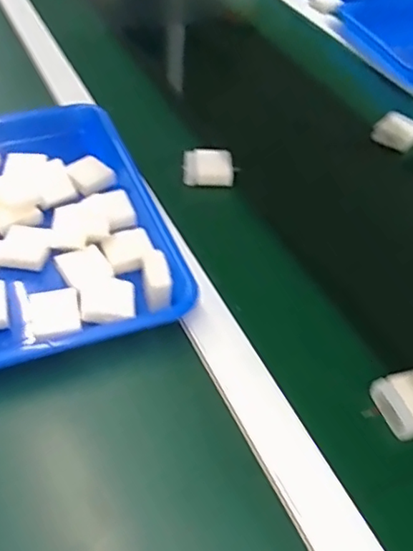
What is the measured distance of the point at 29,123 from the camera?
620mm

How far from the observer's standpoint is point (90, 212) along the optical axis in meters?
0.501

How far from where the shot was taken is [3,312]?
0.442 meters

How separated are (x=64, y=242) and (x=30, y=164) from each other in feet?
0.394

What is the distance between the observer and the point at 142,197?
56.4 centimetres

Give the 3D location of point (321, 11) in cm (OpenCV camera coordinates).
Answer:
(18.2, -42.1, 94.0)

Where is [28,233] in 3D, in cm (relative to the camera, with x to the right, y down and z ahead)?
(-15.8, -3.7, 50.2)

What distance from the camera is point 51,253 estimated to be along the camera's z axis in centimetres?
49.6

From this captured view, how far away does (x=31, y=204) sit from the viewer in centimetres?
52.3

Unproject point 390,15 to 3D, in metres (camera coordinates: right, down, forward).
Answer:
(0.290, -0.410, 0.933)

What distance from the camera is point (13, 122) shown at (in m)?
0.616

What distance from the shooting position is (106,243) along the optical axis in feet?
1.630

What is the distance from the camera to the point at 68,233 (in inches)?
19.55
